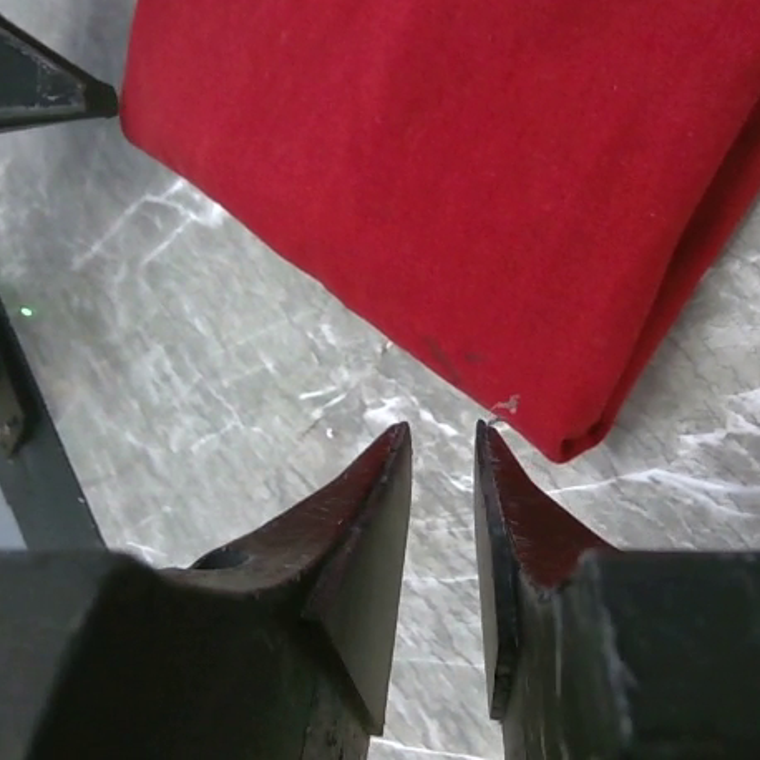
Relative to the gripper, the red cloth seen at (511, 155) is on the right.
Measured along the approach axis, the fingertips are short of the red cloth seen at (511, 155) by 7.6 centimeters.
